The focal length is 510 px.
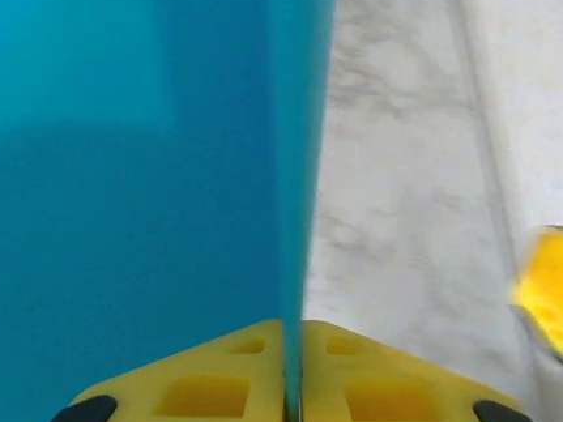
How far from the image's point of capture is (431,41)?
0.588 metres

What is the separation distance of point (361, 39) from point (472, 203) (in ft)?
0.815

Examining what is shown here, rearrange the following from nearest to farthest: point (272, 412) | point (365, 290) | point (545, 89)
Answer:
point (272, 412)
point (365, 290)
point (545, 89)

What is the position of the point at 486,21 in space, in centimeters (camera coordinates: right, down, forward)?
(29.1, -26.9, 70.5)

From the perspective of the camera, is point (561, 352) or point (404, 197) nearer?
point (561, 352)

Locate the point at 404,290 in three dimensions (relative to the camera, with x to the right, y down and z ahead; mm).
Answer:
(101, 65, 423)

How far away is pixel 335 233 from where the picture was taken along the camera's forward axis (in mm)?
363

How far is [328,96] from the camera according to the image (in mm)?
386

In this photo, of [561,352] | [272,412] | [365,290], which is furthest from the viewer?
[365,290]

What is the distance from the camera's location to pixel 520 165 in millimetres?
684

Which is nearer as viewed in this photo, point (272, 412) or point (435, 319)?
point (272, 412)

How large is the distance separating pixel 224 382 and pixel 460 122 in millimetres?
600

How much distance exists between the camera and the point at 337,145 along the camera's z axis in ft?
1.262

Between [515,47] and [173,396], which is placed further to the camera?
[515,47]

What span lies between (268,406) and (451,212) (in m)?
0.503

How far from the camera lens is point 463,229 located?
1.803 feet

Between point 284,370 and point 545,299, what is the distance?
0.139 metres

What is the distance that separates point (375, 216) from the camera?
40.9 centimetres

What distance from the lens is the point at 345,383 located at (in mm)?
69

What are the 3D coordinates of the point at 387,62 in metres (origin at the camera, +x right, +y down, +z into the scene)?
(0.101, -0.143, 0.481)

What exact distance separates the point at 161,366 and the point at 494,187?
0.661 m

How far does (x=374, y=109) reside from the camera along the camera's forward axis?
442 mm

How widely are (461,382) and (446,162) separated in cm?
51.1
